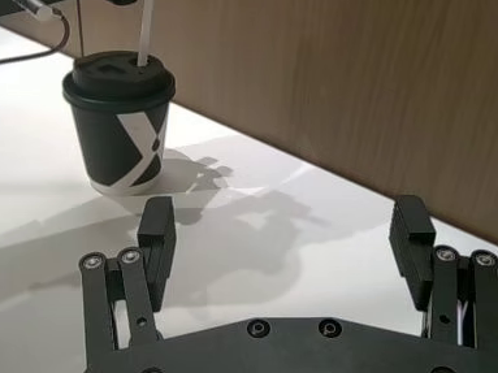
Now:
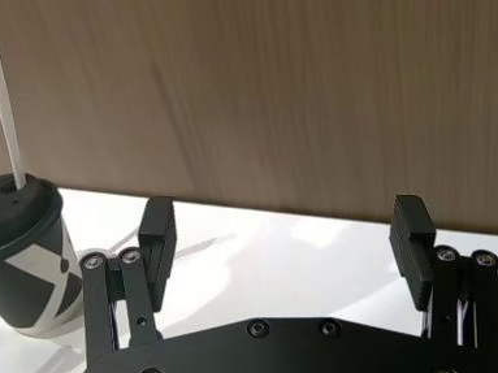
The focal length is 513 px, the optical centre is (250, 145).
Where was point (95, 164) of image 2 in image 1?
[198, 83]
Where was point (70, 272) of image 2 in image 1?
[157, 153]
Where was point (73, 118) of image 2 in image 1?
[197, 36]
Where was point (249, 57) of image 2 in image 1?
[378, 30]
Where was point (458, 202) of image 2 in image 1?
out of view
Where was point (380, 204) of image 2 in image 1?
[441, 203]
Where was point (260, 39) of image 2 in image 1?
[396, 17]
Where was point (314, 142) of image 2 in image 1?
[404, 126]
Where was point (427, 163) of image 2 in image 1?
out of view
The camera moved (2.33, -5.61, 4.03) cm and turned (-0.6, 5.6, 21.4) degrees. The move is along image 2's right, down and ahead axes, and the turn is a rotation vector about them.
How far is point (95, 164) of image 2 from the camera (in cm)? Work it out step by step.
Same point in image 1: (198, 83)
Lens distortion: small
With the camera's turn undone = (198, 83) rotated by (0.6, -5.6, -21.4) degrees = (127, 110)
Disparity in y = 110 − 164 = -54 px
Pixels from centre = 110 − 145 = -35 px
Depth = (focal length × move down − pixels from centre × move ahead) / disparity = (513 × (-5.61) − (-35) × 4.03) / (-54) = (-2877.93 − (-141.05)) / (-54) = -2736.88 / (-54) = 50.7 cm
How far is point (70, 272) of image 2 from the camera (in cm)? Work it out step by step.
Same point in image 1: (157, 153)
Lens distortion: small
With the camera's turn undone = (157, 153) rotated by (0.6, -5.6, -21.4) degrees = (114, 191)
Disparity in y = 191 − 272 = -81 px
Pixels from centre = 191 − 145 = 46 px
Depth = (focal length × move down − pixels from centre × move ahead) / disparity = (513 × (-5.61) − 46 × 4.03) / (-81) = (-2877.93 − 185.38) / (-81) = -3063.31 / (-81) = 37.8 cm
